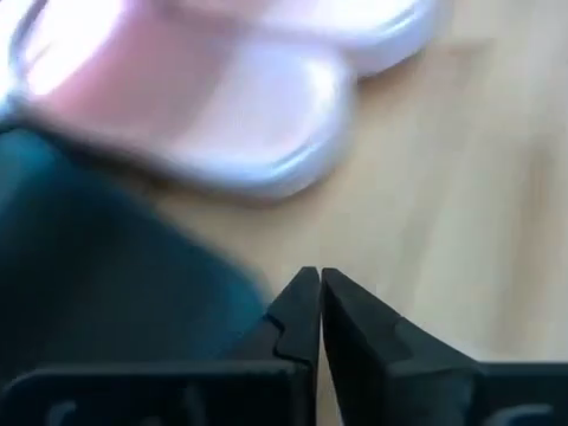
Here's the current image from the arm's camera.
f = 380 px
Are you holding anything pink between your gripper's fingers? No, nothing pink is held.
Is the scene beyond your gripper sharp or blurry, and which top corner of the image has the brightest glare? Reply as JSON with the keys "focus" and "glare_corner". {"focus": "blurry", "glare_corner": "top left"}
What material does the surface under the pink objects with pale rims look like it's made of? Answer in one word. Wood
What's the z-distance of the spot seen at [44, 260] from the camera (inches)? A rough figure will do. It's 7 inches away.
